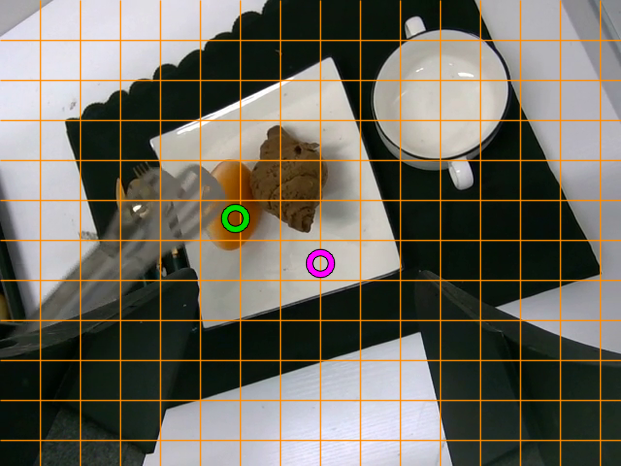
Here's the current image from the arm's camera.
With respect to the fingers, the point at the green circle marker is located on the left.
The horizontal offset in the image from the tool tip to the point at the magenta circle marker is 0.006 m to the right.
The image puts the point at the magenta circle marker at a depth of 0.364 m.
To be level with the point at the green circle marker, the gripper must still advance 0.153 m.
